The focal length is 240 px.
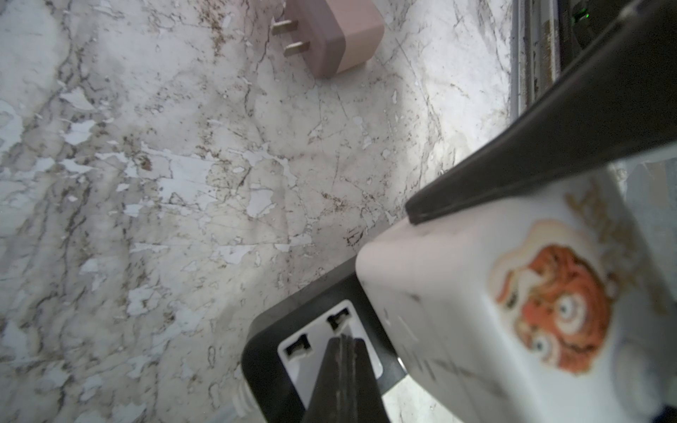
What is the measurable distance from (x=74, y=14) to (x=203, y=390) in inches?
5.96

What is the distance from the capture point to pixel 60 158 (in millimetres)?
89

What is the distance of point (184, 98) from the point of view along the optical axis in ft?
0.35

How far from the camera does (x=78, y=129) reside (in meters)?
0.09

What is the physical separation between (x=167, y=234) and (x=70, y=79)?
0.220ft

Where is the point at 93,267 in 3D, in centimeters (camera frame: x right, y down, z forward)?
(-9.3, 1.8, 8.9)

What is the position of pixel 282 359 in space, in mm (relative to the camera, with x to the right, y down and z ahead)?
(-21, 47, 82)

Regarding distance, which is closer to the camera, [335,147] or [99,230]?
[99,230]

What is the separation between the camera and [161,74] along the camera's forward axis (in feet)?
0.34

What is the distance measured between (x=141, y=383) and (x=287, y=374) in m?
0.06

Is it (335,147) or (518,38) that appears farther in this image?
(518,38)

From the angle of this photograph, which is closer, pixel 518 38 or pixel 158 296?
pixel 158 296

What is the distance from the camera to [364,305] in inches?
3.58

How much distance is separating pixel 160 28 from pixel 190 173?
2.47 inches

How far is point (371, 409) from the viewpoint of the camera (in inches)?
2.42

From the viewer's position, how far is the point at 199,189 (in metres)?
0.10

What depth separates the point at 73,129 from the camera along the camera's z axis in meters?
0.09
